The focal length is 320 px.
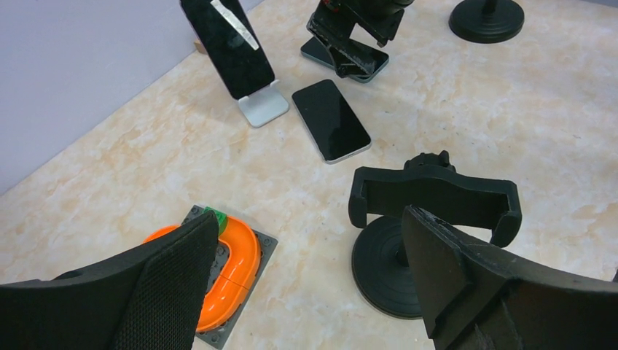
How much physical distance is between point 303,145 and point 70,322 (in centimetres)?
40.3

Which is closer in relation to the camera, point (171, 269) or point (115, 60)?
point (171, 269)

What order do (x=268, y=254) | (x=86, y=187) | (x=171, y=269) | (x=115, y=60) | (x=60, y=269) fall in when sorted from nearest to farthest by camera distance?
1. (x=171, y=269)
2. (x=268, y=254)
3. (x=60, y=269)
4. (x=86, y=187)
5. (x=115, y=60)

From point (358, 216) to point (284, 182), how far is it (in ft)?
0.881

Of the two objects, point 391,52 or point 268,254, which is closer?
point 268,254

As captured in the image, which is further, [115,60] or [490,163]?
[115,60]

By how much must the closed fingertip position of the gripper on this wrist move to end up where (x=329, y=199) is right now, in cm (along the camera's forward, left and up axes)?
(24.9, -2.0, -1.1)

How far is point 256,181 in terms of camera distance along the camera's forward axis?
431 mm

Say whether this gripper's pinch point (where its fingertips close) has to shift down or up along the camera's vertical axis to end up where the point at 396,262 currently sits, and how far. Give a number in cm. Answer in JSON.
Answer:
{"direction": "down", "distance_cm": 7.3}

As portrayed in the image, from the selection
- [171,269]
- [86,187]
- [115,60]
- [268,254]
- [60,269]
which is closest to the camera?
[171,269]

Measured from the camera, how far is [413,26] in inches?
21.73

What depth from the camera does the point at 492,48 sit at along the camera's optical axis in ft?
1.619

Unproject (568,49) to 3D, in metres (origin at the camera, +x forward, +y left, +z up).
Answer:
(0.468, -0.382, 0.189)

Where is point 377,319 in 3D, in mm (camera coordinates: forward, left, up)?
(318, -64, -146)

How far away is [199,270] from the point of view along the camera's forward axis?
0.393 feet

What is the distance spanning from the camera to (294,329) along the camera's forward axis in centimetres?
32.5

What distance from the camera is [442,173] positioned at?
0.482ft

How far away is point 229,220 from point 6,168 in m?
0.394

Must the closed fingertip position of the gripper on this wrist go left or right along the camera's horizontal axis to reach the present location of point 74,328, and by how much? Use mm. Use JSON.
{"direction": "left", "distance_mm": 43}

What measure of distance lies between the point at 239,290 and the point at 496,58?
49.2 centimetres

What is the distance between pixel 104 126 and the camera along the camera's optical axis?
54.3 centimetres

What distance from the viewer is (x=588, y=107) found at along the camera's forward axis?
40.9 centimetres

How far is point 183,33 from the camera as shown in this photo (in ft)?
1.920

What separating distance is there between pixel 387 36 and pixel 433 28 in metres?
0.216

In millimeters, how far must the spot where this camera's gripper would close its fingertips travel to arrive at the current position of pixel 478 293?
79

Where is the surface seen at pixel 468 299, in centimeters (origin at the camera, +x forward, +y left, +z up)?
(9.0, -4.4, -3.6)

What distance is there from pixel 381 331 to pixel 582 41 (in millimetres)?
517
